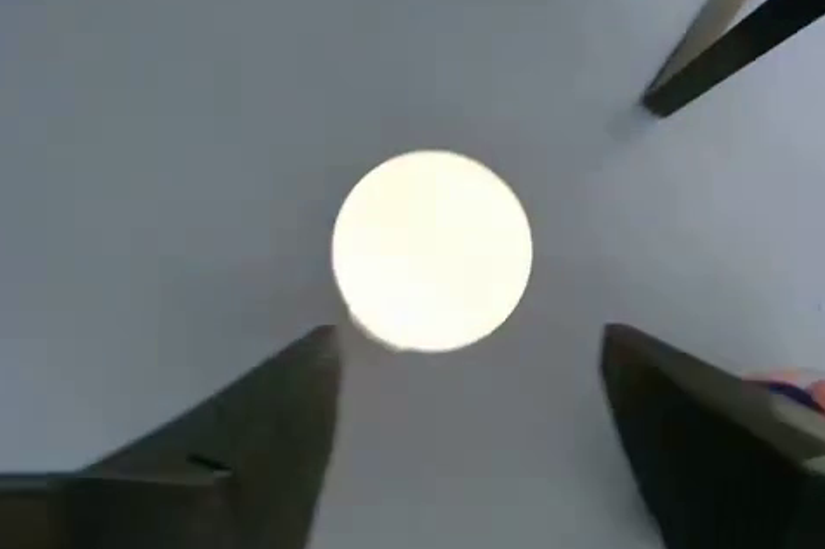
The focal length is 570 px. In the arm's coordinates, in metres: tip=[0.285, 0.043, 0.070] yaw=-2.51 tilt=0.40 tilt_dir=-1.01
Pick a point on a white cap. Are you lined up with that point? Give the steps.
White cap: at (435, 249)
Spot straight below the gripper: (477, 347)
Offset right in the image ≈ -0.009 m
Offset up in the image ≈ 0.021 m
Image right, in the arm's axes = (cos(yaw), sin(yaw)) = (cos(-2.51), sin(-2.51)) = (-0.807, -0.590)
Image up, in the arm's axes = (-sin(yaw), cos(yaw)) = (0.590, -0.807)
Move = offset right · image right + offset up · image up = -0.009 · (-0.807, -0.590) + 0.021 · (0.590, -0.807) = (0.020, -0.012) m
New position = tip + move = (0.285, 0.043) + (0.020, -0.012) = (0.305, 0.031) m
Length of the move = √(0.020² + (-0.012)²) = 0.023 m
Lined up (within 0.02 m)? 0.023 ≥ 0.02, so no
